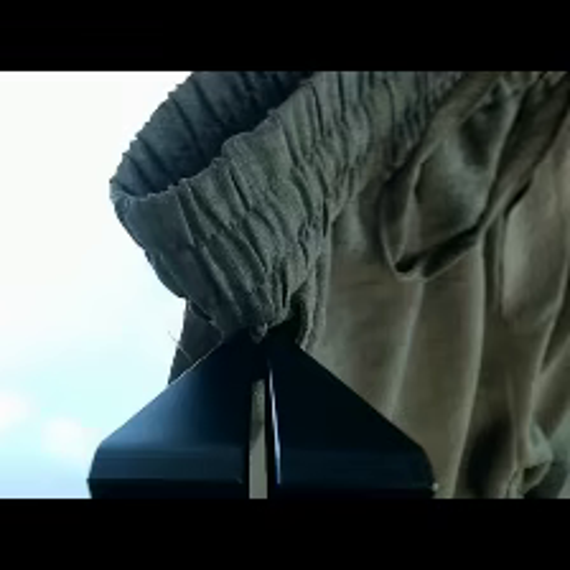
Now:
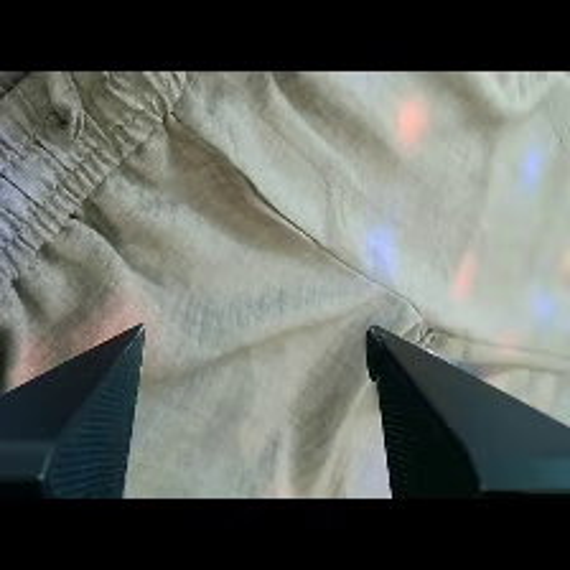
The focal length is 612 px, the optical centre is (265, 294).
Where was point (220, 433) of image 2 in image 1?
out of view
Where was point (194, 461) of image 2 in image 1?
out of view
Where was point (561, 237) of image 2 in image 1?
out of view
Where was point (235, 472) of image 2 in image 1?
out of view
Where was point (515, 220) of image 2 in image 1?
out of view
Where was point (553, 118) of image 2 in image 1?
out of view
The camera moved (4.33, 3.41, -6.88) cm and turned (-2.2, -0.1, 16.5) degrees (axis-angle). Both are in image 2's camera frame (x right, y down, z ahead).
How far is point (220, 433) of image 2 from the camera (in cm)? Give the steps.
In image 1: out of view, so can't triangulate
Estimated depth ≈ 32.9 cm
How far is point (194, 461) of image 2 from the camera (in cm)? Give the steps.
In image 1: out of view, so can't triangulate
Estimated depth ≈ 32.1 cm
